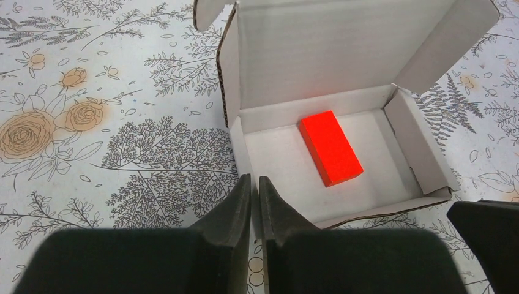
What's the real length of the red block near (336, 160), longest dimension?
I'd guess 5.0 centimetres.
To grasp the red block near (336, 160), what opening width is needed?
About 2.7 centimetres across.
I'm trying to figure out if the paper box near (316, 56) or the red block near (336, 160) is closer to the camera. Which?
The paper box is closest.
